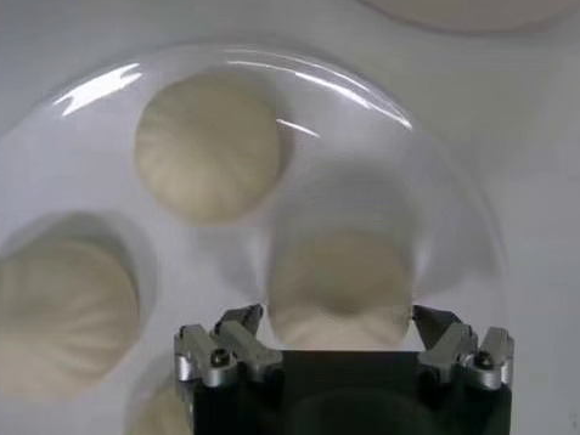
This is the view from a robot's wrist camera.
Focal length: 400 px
The surface at (519, 192) is how far from the camera? Answer: 25.0 centimeters
How far does the surface at (407, 15) lie from the point of view of this shot? Answer: 25.3 centimeters
depth of the surface at (309, 369) Answer: 15.3 centimeters
Say the depth of the surface at (377, 422). Answer: 11.9 centimeters
